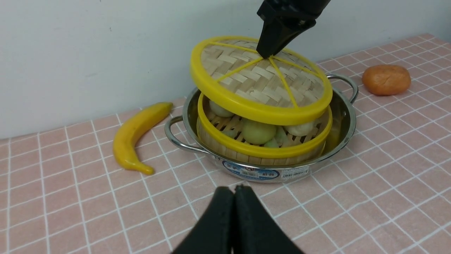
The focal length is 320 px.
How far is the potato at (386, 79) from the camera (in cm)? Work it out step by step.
True size ≈ 6.1 cm
Opposite edges: (386, 64), (386, 95)
Size in the image = 95 − 64 = 31 px
Distance = focal length × true size / size in the image = 320 × 6.1 / 31 = 63.0 cm
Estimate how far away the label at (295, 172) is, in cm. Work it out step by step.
True size ≈ 4.0 cm
Opposite edges: (281, 175), (308, 170)
Size in the image = √((308 − 281)² + (175 − 170)²) = 27 px
Distance = focal length × true size / size in the image = 320 × 4.0 / 27 = 47.4 cm
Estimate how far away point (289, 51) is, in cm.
50.3
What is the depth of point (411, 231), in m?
0.42
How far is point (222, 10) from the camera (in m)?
0.59
